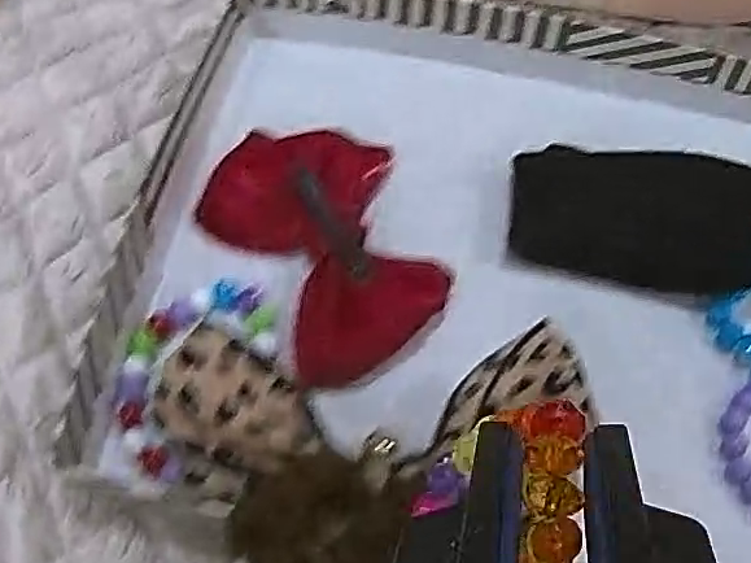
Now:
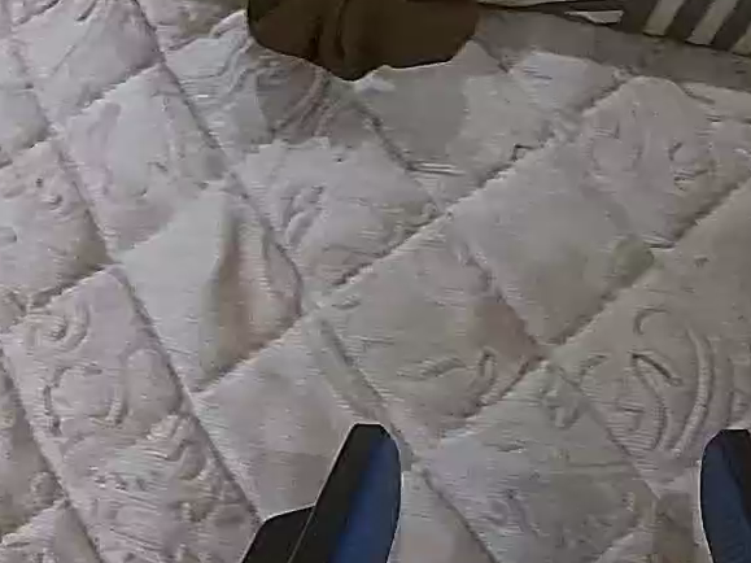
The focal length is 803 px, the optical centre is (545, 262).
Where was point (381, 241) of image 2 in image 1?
out of view
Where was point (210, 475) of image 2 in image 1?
out of view
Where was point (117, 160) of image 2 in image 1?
out of view
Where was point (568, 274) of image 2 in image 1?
out of view
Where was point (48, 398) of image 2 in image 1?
out of view
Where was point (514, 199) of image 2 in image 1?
out of view
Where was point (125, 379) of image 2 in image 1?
out of view
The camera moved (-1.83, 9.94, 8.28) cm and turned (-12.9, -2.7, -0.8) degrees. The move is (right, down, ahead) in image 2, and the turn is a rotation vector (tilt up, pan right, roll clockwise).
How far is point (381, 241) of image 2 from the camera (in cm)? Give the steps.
Match in image 1: out of view, so can't triangulate
Depth ≈ 15.6 cm
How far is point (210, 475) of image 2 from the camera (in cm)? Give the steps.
Match in image 1: out of view, so can't triangulate
Depth ≈ 13.4 cm
